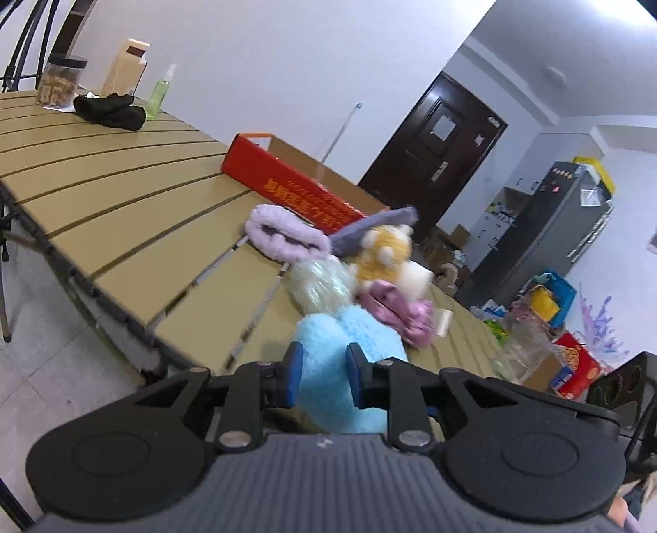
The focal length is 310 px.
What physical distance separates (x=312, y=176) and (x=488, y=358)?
0.558 metres

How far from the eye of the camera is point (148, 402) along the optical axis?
0.074 meters

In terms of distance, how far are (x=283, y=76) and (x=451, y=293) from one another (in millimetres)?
2449

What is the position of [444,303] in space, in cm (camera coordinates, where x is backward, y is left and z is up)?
(-63.2, -25.9, -6.0)

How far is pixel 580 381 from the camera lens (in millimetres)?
1171

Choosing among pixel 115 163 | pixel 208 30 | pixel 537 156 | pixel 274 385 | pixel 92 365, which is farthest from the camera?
pixel 537 156

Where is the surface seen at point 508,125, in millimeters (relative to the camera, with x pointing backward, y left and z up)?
(-3244, -2484, 2046)

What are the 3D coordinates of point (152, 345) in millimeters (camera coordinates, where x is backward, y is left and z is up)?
(-176, 114, -46)

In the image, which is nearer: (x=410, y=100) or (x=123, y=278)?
(x=123, y=278)

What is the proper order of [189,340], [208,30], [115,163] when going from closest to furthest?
[189,340]
[115,163]
[208,30]

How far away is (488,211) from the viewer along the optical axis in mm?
3619

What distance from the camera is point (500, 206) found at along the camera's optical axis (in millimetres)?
3479

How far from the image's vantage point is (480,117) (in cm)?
328.9

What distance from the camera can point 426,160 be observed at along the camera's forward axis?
143.79 inches

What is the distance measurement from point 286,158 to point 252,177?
224 mm

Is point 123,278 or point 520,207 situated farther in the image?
point 520,207

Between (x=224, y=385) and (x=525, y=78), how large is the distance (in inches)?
174.75

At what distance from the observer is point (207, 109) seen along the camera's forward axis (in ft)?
5.213

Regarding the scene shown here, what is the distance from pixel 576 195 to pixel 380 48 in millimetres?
1971

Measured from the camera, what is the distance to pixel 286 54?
1419 millimetres

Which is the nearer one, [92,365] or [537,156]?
[92,365]

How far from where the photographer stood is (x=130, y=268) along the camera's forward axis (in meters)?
0.207

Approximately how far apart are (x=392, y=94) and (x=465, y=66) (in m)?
2.791
